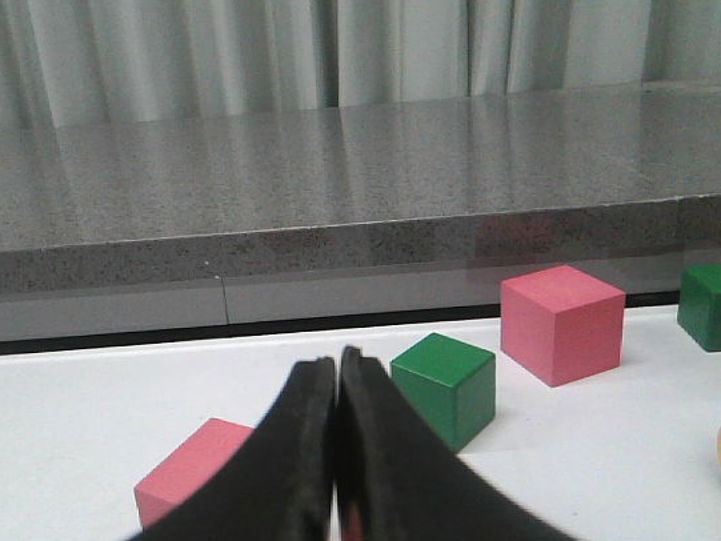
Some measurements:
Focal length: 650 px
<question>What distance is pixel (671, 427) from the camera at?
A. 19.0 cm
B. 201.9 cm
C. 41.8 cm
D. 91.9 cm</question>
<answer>C</answer>
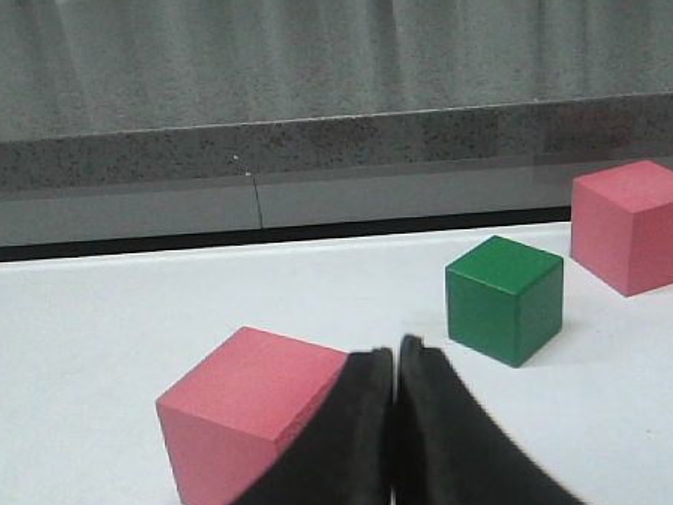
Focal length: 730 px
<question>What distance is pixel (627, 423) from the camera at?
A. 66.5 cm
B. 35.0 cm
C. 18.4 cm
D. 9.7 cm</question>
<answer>B</answer>
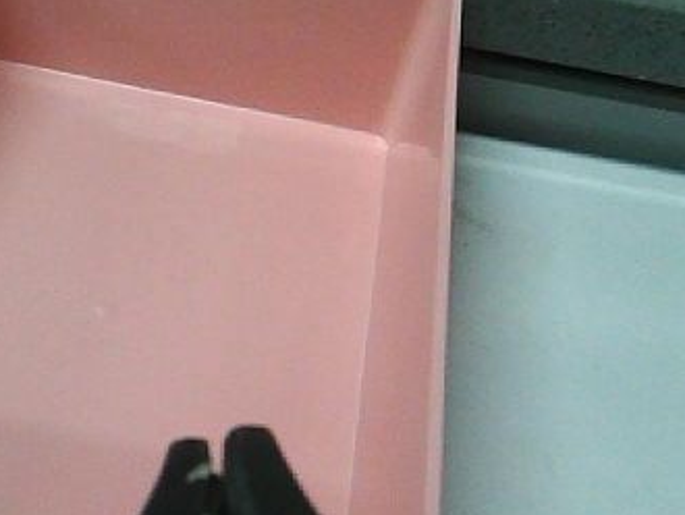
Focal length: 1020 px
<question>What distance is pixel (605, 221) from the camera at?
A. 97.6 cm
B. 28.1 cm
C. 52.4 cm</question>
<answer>C</answer>
